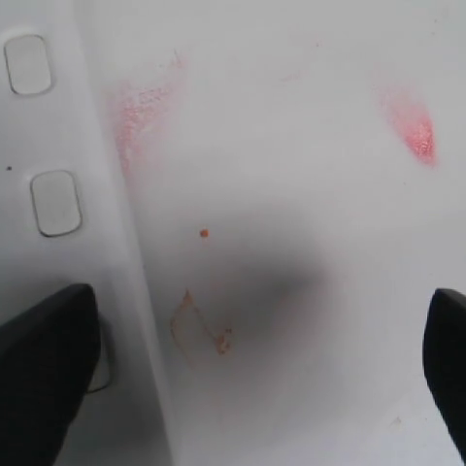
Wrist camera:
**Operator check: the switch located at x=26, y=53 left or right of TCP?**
Left.

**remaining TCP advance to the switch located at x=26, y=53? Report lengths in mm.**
45 mm.

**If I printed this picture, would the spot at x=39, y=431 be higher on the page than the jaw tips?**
No.

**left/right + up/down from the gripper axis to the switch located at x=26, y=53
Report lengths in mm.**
Left 66 mm, up 68 mm.

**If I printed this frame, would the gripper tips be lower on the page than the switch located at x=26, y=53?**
Yes.

